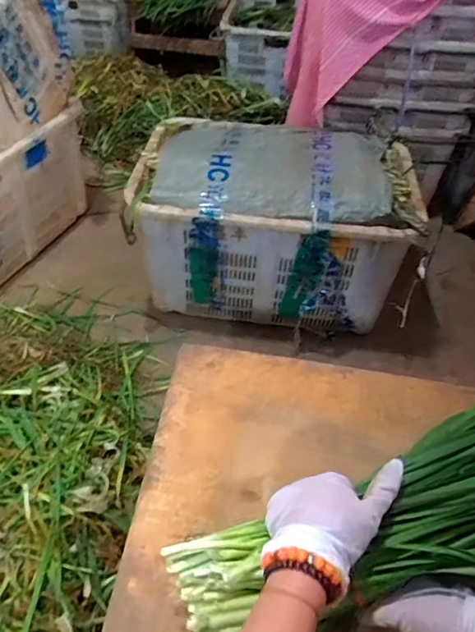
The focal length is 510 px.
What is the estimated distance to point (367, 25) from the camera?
1.265m

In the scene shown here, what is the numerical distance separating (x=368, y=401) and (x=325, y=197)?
54.7cm

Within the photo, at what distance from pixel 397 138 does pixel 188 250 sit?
25.88 inches

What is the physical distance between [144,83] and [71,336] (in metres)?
1.020

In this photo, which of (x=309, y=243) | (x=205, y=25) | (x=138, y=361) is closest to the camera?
(x=309, y=243)

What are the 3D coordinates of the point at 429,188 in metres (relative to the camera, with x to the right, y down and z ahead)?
(0.622, -0.414, 1.637)

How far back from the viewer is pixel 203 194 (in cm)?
108.2

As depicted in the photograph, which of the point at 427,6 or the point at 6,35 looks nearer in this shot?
the point at 6,35

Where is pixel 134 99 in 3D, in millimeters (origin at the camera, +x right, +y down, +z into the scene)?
(-363, -763, 1779)

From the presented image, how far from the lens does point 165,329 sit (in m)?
1.312

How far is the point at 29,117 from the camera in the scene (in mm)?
1270

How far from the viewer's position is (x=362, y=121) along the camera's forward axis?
1343 mm

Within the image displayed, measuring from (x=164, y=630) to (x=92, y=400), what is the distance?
0.688 meters

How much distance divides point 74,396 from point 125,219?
40.2 centimetres

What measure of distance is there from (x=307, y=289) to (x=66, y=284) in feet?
2.346

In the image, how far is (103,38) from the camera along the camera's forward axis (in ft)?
6.676

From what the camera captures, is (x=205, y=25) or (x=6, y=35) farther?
(x=205, y=25)

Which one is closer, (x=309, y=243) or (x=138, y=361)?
(x=309, y=243)

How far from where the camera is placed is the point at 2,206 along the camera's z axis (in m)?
1.250

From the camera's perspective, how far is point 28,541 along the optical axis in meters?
0.795

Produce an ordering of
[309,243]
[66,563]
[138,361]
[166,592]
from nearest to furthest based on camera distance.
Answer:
[166,592], [66,563], [309,243], [138,361]

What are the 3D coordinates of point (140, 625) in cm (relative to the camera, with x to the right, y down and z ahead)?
(-9.2, 29.1, 47.6)

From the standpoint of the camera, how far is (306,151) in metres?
1.165
